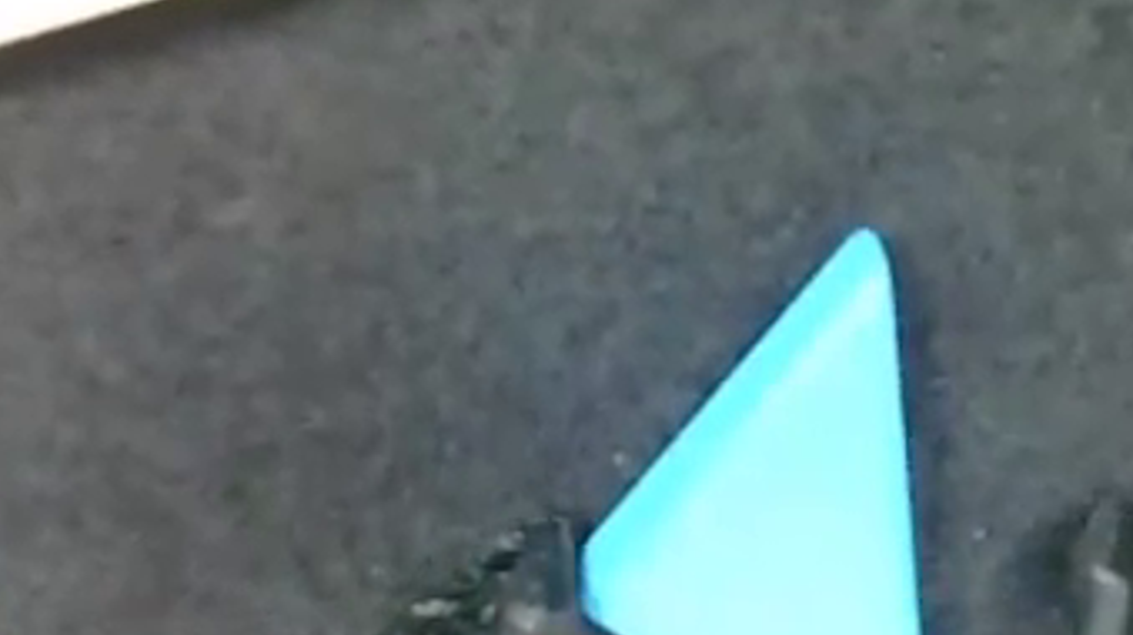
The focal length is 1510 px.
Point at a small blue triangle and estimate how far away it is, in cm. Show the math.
Position in the image: (757, 559)
Opposite edges: (588, 539), (911, 514)
Span in the image = √((911 - 588)² + (539 - 514)²) = 324 px
Real span ≈ 2.6 cm
Depth = focal length × real span / span in the image = 1510 × 2.6 / 324 = 12.1 cm
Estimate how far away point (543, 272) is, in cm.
11.1
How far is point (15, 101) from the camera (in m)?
0.10
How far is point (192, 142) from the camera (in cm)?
10.6
